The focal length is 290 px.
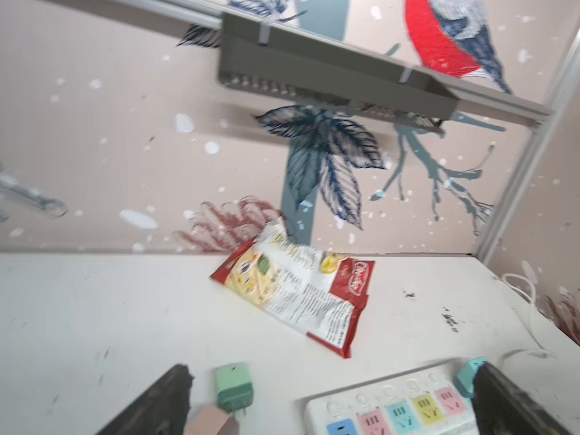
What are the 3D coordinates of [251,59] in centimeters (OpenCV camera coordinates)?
(-4.8, -19.5, 38.7)

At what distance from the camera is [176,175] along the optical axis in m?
0.60

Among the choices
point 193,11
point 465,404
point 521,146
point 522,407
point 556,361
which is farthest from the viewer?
point 521,146

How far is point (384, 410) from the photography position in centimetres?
35.4

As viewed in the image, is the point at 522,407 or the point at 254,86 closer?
the point at 522,407

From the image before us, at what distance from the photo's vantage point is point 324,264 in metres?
0.52

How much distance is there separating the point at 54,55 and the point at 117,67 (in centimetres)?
8.1

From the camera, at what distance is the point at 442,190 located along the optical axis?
73.9 cm

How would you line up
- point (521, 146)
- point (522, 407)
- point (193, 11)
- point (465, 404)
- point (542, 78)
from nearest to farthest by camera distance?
point (522, 407), point (465, 404), point (193, 11), point (542, 78), point (521, 146)

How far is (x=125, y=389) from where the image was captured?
38.2 centimetres

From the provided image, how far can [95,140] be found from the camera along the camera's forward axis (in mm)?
550

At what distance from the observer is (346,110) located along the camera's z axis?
44.3 cm

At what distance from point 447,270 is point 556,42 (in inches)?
22.95

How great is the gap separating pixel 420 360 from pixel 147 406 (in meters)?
0.49

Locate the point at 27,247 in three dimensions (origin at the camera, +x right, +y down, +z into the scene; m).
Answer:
(-0.474, 0.050, 0.602)

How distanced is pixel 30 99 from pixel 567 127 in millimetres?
1096

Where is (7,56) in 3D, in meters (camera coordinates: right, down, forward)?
(-0.407, -0.222, 0.481)

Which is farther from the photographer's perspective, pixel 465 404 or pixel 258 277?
pixel 258 277

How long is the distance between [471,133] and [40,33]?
2.805 feet

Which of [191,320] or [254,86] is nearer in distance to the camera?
[254,86]

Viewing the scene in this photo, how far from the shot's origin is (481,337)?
527mm

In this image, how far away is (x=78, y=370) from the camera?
0.40 meters

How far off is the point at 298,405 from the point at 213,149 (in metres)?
0.45
